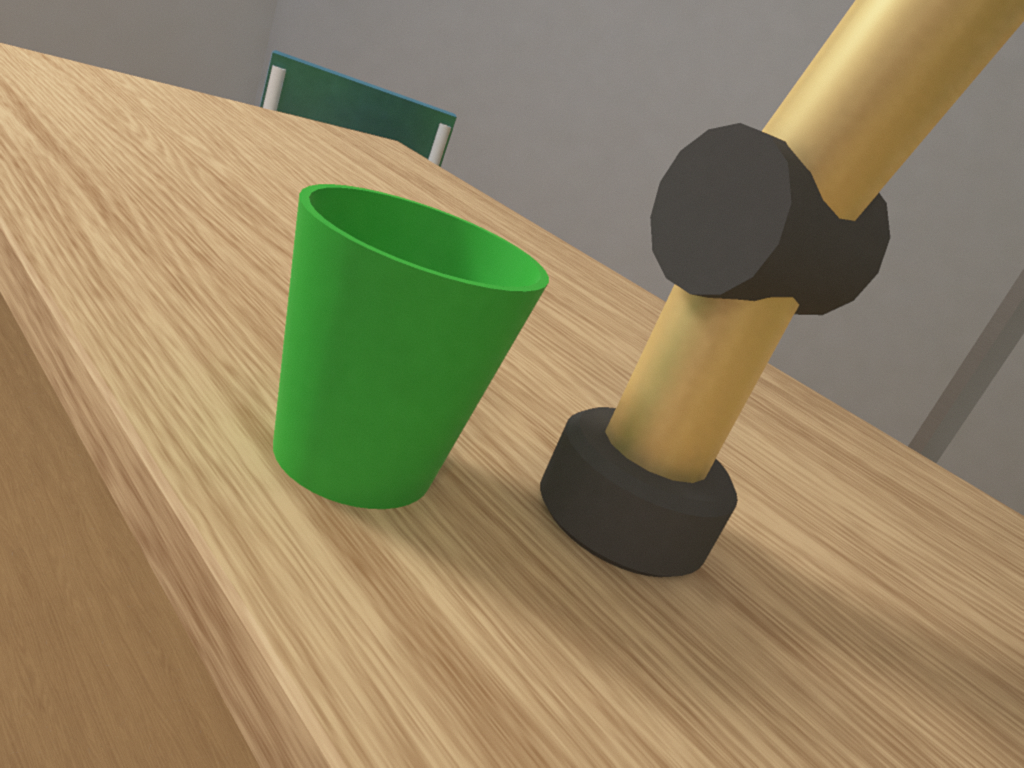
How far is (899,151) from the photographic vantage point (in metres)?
0.226

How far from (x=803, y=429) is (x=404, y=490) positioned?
33.9 cm

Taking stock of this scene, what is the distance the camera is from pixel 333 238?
0.699 feet

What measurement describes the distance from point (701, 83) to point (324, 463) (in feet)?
10.472

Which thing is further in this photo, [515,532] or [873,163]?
[515,532]

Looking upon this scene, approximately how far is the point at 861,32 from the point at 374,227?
0.165 metres

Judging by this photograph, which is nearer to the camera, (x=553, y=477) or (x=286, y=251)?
(x=553, y=477)

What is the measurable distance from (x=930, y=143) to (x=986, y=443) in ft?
3.762

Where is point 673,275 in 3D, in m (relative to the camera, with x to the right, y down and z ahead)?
(0.053, -0.036, 0.254)

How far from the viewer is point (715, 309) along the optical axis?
0.833 ft

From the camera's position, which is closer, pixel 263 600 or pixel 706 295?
pixel 263 600

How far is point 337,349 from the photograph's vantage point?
226 mm

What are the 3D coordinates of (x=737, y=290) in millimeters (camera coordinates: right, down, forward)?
(70, -29, 238)

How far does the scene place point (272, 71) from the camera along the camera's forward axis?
5.313ft

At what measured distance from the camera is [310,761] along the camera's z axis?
0.175 metres

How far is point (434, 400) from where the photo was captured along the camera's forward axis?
0.773 feet

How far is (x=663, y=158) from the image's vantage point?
3.200 m
